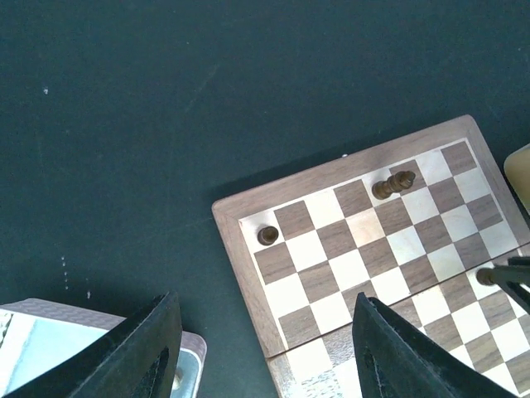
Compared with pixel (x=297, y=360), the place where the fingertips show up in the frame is higher.
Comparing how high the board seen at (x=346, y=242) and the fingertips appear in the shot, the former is higher.
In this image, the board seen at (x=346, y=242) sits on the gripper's right.
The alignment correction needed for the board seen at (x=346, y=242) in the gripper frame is 2.8in right and 3.7in down.
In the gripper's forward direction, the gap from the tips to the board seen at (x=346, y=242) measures 7.2in.
